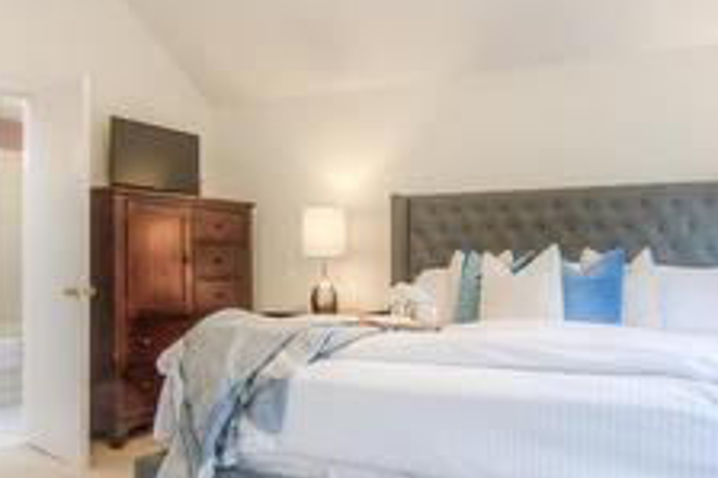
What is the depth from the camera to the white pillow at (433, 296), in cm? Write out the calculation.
Edge pixels: (437, 267), (437, 324)
Actual size across the line of sight ~ 34.0 cm
Apparent size = 324 - 267 = 57 px
Focal length ~ 650 px
Distance = focal length * actual size / apparent size = 650 * 34.0 / 57 = 387.7 cm
